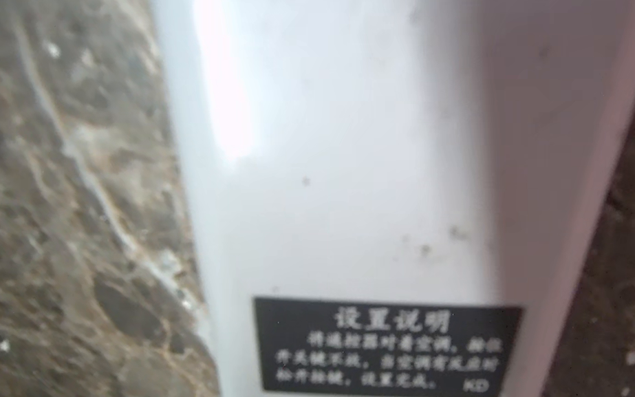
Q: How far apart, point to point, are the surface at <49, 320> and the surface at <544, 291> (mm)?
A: 89 mm.
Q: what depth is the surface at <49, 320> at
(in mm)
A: 93 mm.
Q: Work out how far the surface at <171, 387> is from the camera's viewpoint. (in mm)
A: 96 mm.
